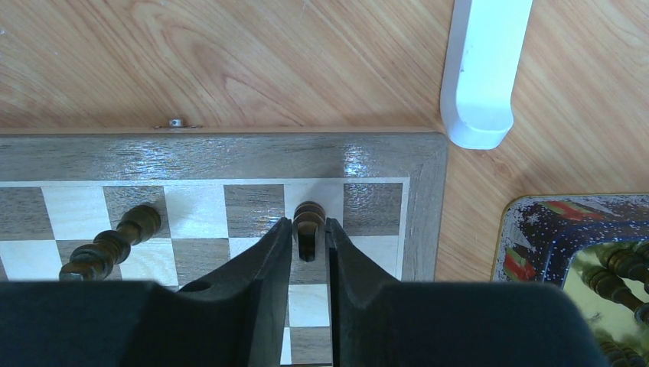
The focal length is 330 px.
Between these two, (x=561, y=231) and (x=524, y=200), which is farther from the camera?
(x=524, y=200)

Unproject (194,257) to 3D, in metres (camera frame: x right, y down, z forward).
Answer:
(-0.069, 0.041, 0.179)

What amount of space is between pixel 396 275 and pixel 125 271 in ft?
0.495

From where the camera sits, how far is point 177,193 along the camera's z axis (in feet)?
0.551

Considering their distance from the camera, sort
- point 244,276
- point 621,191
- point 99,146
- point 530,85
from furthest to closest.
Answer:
point 621,191 → point 530,85 → point 99,146 → point 244,276

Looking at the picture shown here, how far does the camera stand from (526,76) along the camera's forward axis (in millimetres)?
179

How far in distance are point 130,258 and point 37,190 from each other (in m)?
0.056

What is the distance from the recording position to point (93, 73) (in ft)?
0.565

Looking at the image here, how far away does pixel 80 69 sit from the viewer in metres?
0.171

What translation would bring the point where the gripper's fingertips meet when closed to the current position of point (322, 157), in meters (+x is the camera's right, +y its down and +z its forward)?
(0.006, -0.031, 0.015)

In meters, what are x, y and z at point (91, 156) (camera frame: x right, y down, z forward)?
(-0.113, -0.013, 0.161)

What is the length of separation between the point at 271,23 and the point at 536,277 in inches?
7.53

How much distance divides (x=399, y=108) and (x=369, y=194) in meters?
0.052

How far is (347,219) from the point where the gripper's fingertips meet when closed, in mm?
32

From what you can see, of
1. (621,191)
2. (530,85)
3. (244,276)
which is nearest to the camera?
(244,276)

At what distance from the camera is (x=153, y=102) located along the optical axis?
0.178 m

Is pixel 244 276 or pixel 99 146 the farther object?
pixel 99 146

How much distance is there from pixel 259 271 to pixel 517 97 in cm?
17.4

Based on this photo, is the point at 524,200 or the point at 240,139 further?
the point at 524,200

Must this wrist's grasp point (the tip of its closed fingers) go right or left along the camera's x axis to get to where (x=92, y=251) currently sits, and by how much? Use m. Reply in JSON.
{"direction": "left", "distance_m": 0.084}

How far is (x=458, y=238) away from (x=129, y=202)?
0.630ft

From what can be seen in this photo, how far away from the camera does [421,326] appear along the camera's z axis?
31 millimetres

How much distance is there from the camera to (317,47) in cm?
17.2

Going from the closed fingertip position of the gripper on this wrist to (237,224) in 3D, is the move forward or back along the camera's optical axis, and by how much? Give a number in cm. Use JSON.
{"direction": "forward", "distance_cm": 2.5}

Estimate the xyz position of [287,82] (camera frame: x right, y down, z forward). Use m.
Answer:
(-0.018, -0.053, 0.177)

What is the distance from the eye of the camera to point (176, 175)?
0.541ft

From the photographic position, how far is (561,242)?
0.159 metres
